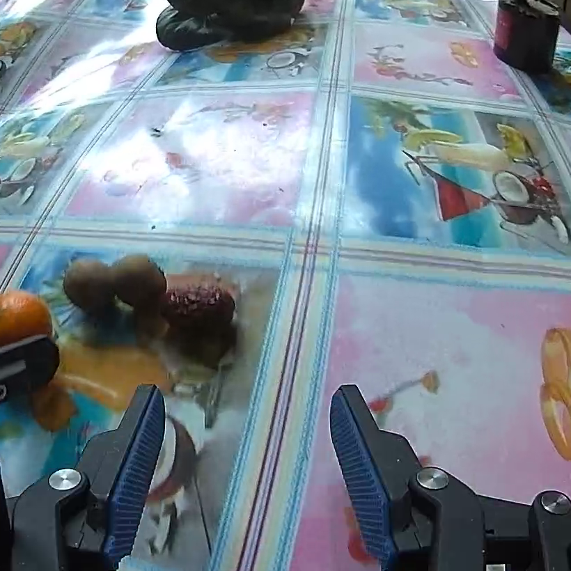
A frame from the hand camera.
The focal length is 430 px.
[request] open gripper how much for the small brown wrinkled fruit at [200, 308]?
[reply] 1.7 cm
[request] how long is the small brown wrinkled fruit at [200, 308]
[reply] 2.8 cm
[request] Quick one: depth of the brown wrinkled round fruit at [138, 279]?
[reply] 16.3 cm
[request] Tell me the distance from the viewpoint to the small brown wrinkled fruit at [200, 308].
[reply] 15.6 cm
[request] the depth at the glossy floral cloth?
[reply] 17.9 cm
